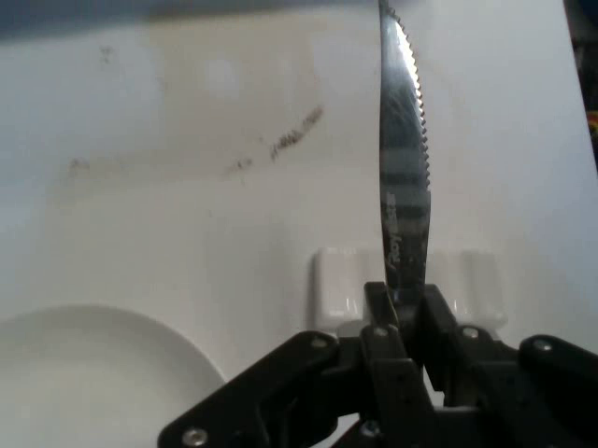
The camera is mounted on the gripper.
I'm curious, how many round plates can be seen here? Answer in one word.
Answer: One
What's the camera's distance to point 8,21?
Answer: 367 millimetres
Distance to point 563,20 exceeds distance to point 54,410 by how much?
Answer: 99 millimetres
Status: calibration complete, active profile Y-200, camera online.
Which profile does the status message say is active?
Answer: Profile Y-200
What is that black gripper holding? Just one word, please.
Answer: Knife
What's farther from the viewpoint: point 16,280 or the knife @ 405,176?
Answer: Point 16,280
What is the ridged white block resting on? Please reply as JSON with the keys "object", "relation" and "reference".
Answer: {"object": "ridged white block", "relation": "on", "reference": "white surface"}
